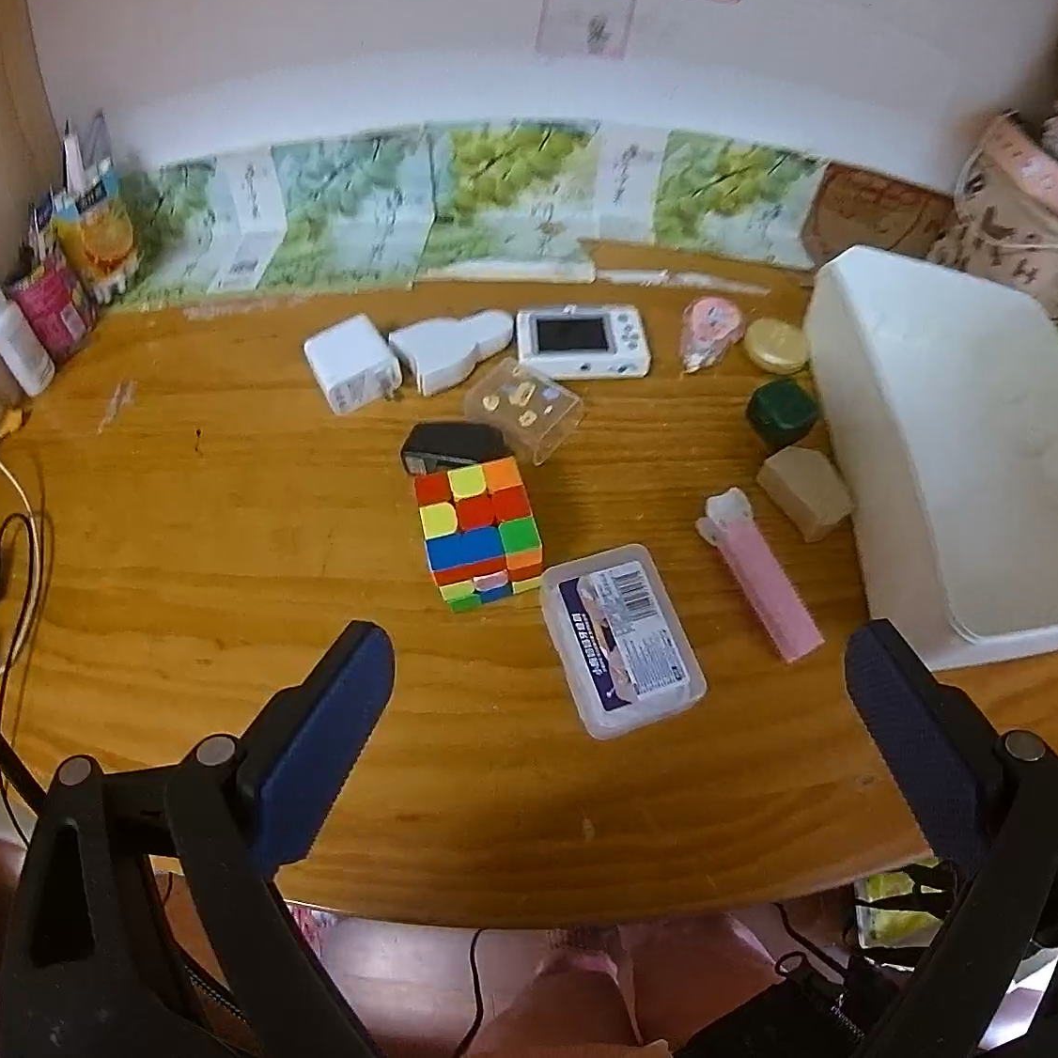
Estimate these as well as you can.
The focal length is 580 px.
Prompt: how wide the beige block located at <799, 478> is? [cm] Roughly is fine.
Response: My estimate is 6 centimeters.

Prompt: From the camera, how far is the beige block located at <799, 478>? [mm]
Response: The beige block located at <799, 478> sits about 352 millimeters away.

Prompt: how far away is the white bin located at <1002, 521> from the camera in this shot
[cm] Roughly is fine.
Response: Its depth is about 38 centimeters.

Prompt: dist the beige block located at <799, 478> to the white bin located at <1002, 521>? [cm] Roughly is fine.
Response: It's about 20 centimeters.

